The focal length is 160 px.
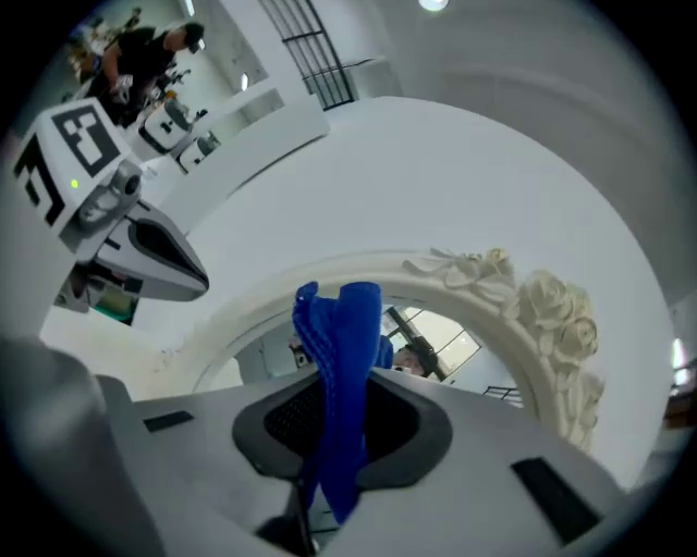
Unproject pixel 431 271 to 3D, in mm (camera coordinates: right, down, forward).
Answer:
(82, -11, 154)

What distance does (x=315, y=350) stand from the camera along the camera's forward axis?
91 millimetres

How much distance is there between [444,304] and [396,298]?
0.166 ft

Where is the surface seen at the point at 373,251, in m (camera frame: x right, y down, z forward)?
(0.028, -0.036, 0.194)

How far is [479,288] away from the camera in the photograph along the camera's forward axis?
128 millimetres

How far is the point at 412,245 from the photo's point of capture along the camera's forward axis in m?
0.186

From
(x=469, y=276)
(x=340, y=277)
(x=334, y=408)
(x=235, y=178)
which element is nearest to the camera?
(x=334, y=408)

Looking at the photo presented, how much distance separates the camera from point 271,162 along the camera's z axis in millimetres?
744

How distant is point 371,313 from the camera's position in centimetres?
9.4

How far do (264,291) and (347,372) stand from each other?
0.599 ft

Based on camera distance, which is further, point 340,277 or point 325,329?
point 340,277

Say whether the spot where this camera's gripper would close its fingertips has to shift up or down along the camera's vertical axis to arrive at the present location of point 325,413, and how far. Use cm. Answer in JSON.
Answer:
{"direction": "down", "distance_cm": 2.1}

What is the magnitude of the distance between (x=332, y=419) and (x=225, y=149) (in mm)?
1094

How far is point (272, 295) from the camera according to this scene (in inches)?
8.08

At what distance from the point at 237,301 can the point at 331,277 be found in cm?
15.6

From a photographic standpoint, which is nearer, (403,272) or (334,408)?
(334,408)

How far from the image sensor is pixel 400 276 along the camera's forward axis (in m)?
0.166

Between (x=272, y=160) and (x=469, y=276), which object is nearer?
(x=469, y=276)

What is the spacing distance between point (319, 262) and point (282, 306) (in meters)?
0.079

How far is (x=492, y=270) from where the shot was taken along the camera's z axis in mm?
123

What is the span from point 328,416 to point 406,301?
0.437 feet

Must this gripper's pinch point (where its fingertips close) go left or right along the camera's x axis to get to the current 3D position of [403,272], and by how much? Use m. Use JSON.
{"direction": "right", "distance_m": 0.063}

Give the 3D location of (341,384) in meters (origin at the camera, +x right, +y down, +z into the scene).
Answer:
(-0.005, 0.054, 0.079)

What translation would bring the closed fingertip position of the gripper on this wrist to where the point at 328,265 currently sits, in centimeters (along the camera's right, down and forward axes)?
(-2.0, -7.3, 9.6)

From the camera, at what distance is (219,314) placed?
0.222 metres

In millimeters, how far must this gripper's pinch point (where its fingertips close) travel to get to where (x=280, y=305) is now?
138

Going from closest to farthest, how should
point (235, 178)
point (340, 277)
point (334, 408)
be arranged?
point (334, 408) → point (340, 277) → point (235, 178)
